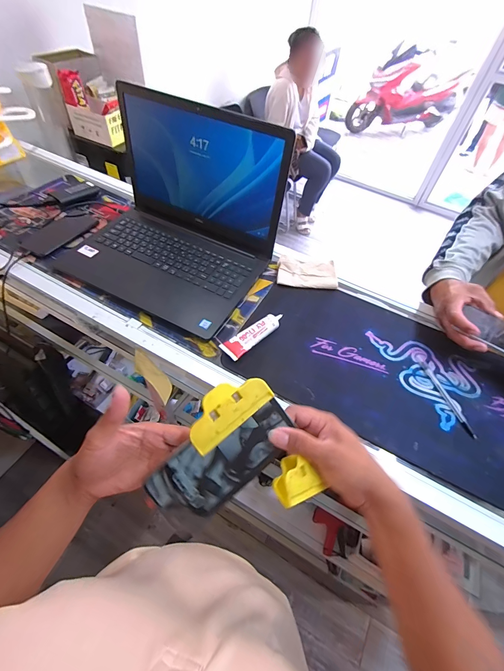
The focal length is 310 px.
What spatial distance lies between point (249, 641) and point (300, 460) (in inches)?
5.77

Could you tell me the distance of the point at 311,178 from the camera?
7.212 feet

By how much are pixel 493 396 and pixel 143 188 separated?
32.01 inches

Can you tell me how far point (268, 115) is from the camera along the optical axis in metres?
1.947

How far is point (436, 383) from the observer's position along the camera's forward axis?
540mm

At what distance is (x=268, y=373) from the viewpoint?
53.3 centimetres

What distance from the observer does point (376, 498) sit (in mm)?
335

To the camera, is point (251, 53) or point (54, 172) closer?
point (54, 172)

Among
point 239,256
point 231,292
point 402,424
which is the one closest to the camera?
point 402,424

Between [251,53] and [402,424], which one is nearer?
[402,424]

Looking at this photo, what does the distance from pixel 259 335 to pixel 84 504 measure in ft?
1.143

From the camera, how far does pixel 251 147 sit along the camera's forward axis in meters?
0.557

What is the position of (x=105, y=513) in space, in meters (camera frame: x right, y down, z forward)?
(-0.593, 0.724, 1.260)

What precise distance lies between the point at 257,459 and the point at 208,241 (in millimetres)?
520

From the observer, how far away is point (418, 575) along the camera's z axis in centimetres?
30.7

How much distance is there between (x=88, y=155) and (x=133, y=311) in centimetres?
87.8

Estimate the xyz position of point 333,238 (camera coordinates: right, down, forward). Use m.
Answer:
(0.644, -0.769, 2.453)

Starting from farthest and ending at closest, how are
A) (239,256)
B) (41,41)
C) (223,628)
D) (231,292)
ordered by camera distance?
(41,41)
(239,256)
(231,292)
(223,628)

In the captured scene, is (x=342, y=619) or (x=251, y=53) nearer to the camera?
(x=342, y=619)

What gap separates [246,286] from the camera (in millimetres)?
631

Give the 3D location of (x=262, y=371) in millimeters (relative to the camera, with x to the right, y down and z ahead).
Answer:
(17, 62, 534)

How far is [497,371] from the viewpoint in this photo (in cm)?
56.8

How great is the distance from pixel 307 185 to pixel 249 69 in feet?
2.536
